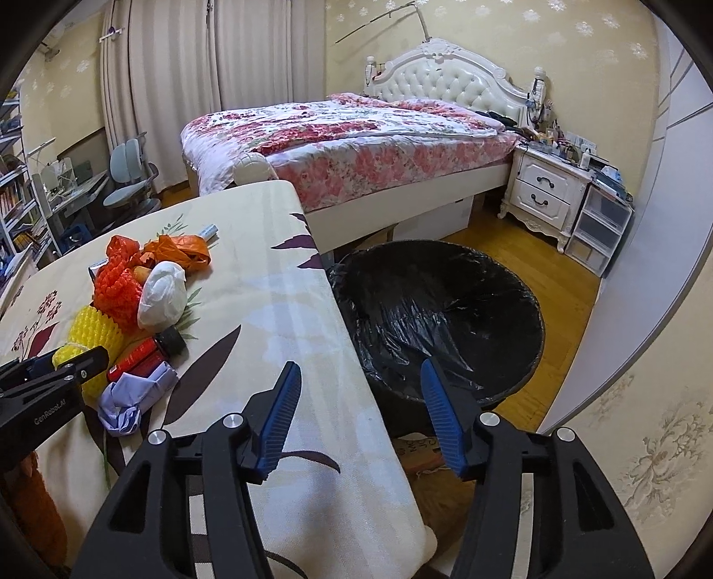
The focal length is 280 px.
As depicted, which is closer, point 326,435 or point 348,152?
point 326,435

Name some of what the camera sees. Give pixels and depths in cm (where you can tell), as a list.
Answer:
- black bag (441, 312): 42.2 cm
- pale lilac paper wad (129, 397)

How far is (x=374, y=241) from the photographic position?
1123 millimetres

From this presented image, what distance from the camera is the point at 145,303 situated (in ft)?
0.525

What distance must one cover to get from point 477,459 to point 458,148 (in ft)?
4.268

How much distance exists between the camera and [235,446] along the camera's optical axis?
66 millimetres

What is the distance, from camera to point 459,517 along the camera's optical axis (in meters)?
0.527

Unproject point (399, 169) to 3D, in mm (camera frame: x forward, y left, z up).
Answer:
(919, -144, 479)

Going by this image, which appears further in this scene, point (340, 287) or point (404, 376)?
point (340, 287)

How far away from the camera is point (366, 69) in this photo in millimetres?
2223

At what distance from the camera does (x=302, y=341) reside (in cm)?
19.2

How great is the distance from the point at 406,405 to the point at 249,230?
0.256 metres

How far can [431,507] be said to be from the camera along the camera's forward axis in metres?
0.559

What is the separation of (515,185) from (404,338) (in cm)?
167.3

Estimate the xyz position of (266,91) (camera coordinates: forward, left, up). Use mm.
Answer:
(2218, 1027, 2279)

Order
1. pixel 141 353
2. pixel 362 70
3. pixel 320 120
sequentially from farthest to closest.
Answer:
1. pixel 362 70
2. pixel 320 120
3. pixel 141 353

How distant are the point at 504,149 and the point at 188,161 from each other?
174.7cm

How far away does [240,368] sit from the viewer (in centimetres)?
17.1
